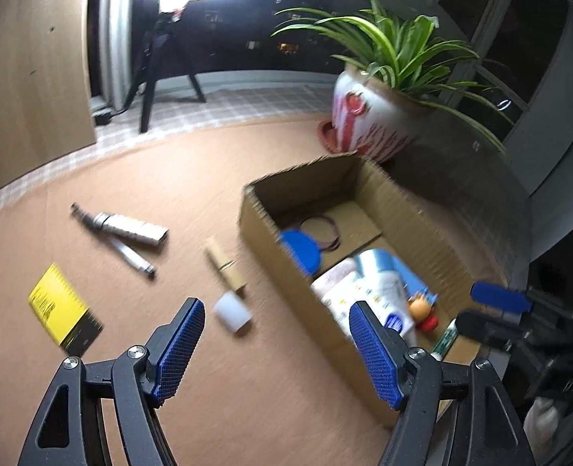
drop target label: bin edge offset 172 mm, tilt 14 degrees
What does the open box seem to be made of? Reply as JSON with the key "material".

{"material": "cardboard"}

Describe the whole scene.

A tan tabletop holds several small items, including a yellow and black object, beside an open cardboard box with assorted things inside. A leafy green plant in a white and red pot stands behind the box. Black and blue gripper fingers show at the bottom, and another dark device with a blue part is at the right edge.

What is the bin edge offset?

172 mm

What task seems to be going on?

Sorting small items into a box

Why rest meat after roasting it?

Resting helps the meat hold on to its juices when it is cut.

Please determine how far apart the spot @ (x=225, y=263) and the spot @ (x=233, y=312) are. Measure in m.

Around 0.047 meters.

